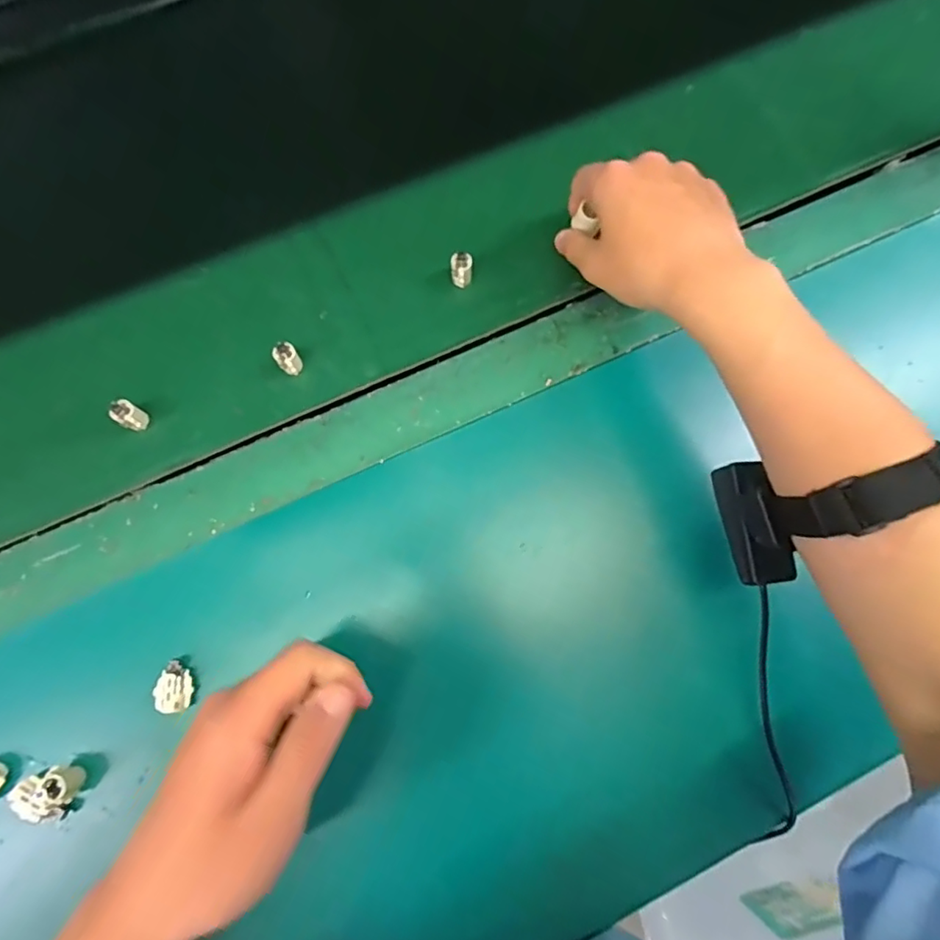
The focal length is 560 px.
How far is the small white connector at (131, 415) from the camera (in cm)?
37.1
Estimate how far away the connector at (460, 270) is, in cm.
40.1
